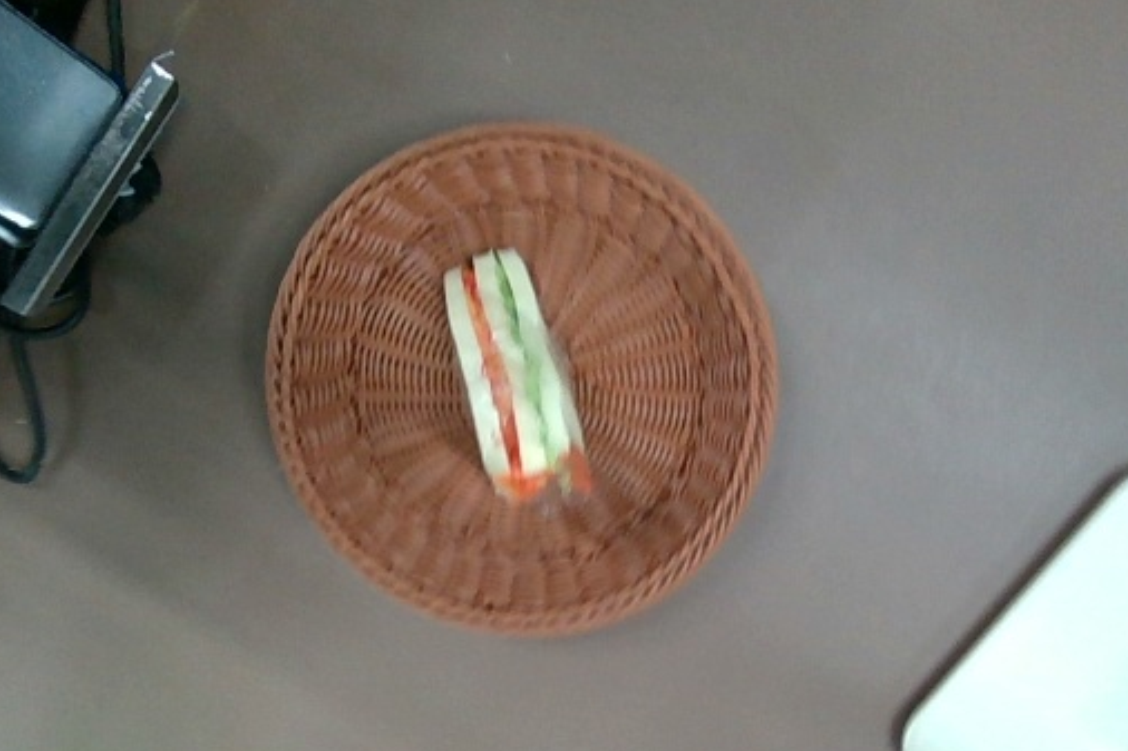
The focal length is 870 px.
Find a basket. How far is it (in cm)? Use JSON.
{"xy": [357, 511], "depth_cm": 53.9}
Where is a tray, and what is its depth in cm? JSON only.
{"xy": [1084, 678], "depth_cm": 59.5}
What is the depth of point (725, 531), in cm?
51.6
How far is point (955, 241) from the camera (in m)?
0.524
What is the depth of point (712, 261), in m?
0.476
